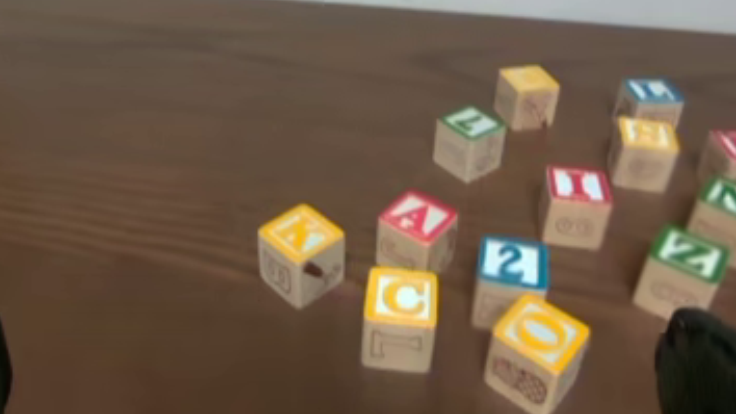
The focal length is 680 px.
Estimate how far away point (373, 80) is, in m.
0.50
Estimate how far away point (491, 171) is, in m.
0.41
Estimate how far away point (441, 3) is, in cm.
61.5
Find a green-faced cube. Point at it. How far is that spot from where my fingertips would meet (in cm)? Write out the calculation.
Where the fingertips would meet: pixel (320, 348), depth ≈ 9.5 cm
Green-faced cube: pixel (689, 261), depth ≈ 30.1 cm
Forward = object depth - fingertip depth = 30.1 - 9.5 = 20.6 cm
Right of the fingertips ≈ 16.3 cm
Down from the fingertips ≈ 3.4 cm
Total distance = sqrt(forward^2 + right^2 + down^2) = sqrt(20.6^2 + 16.3^2 + 3.4^2) = 26.5 cm
